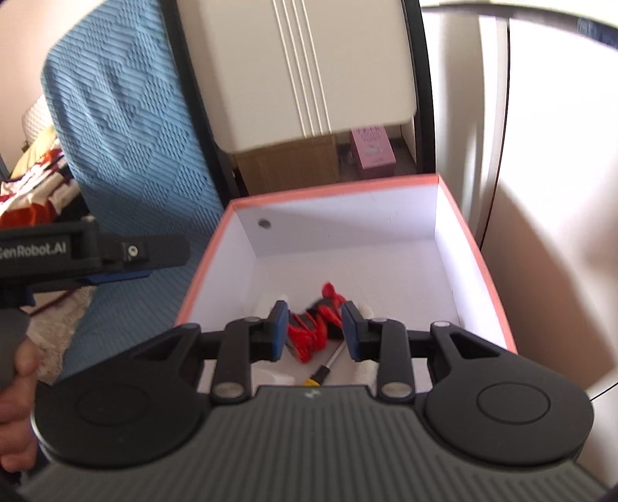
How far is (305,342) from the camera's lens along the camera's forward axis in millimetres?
290

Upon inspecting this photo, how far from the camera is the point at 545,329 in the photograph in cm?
28.0

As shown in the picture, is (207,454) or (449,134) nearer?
(207,454)

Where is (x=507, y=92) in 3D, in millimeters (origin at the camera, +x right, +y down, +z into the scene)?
(269, -200, 293)

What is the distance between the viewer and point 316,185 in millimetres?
1159

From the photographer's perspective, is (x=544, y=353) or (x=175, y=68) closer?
(x=544, y=353)

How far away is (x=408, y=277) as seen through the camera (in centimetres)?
38.8

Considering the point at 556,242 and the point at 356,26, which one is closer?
the point at 556,242

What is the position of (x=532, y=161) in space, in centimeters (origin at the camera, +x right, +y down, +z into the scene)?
(28.4, -9.7, 28.3)

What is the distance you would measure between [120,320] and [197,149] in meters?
0.339

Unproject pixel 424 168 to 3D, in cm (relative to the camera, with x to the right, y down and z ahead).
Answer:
(17.0, -10.4, 40.9)

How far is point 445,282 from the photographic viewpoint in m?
0.363

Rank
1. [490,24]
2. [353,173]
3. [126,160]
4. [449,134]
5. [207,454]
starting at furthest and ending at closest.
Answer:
[353,173] → [449,134] → [126,160] → [490,24] → [207,454]

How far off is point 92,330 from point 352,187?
1.779 ft

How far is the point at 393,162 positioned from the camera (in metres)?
1.186

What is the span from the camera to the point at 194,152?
40.9cm

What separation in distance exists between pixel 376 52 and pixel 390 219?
0.783 ft

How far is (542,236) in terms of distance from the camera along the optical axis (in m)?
0.290

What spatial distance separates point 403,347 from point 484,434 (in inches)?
1.51

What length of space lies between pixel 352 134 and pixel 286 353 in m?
1.126

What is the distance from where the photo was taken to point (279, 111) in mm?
367

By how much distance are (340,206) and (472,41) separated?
1.160ft

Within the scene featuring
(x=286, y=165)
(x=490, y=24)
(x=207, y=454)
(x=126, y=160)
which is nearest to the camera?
(x=207, y=454)
